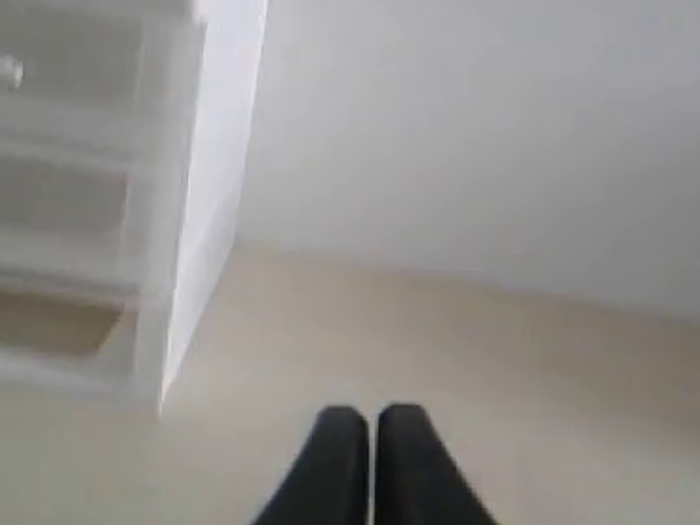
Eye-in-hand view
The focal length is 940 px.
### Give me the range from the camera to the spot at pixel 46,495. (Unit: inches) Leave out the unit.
16.7

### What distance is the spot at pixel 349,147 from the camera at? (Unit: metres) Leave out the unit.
0.669

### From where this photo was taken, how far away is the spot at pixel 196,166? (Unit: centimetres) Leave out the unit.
45.5

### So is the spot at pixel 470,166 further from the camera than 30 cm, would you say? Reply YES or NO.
YES.

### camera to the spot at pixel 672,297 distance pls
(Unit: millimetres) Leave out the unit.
709

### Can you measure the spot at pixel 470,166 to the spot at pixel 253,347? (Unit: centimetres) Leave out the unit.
21.1

